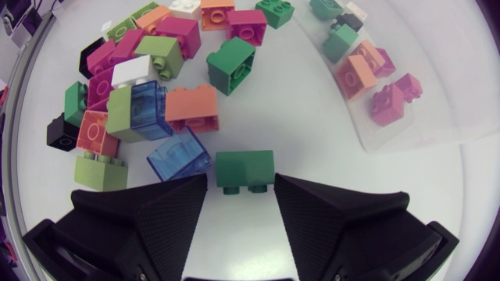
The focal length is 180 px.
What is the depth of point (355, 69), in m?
0.117
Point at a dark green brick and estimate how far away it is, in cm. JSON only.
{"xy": [244, 165], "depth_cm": 10.9}
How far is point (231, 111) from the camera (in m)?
0.135
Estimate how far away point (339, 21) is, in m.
0.111
